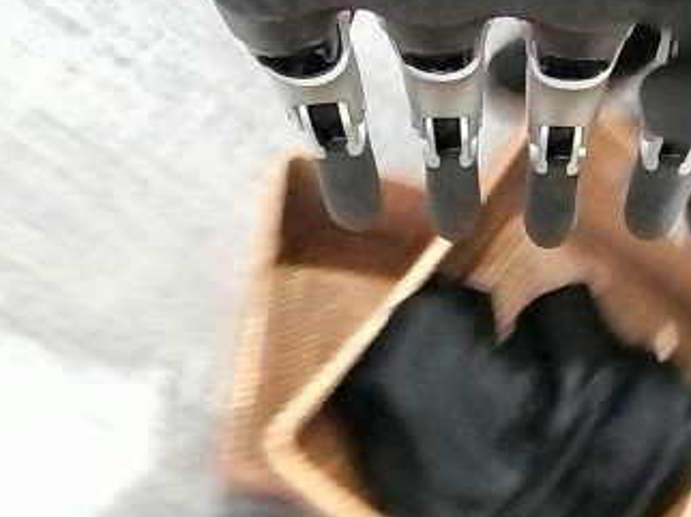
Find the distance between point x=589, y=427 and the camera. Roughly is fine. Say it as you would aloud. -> four hundred seventy-two millimetres
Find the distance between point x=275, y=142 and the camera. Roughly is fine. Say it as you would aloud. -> seven hundred seventy-two millimetres
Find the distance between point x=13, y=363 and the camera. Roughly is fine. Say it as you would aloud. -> six hundred fifty-five millimetres
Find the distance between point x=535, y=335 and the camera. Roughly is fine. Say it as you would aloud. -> five hundred forty-two millimetres
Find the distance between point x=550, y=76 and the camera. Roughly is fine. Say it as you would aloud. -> one hundred thirty-five millimetres
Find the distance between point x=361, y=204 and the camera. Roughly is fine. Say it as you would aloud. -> one hundred seventy-nine millimetres
